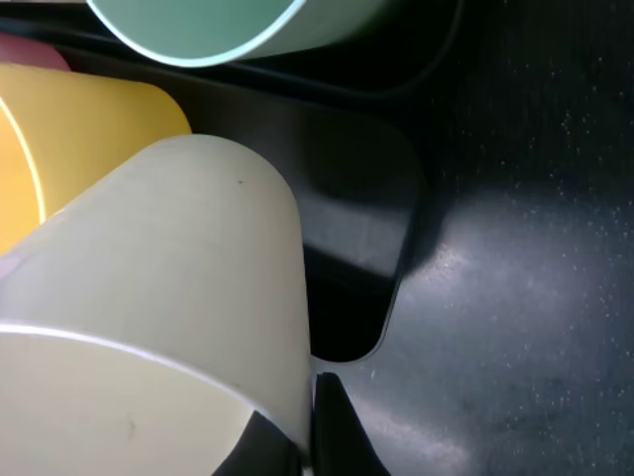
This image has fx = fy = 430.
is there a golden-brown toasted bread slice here No.
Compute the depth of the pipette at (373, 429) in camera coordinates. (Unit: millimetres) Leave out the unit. Not visible.
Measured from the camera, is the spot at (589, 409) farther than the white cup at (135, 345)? Yes.
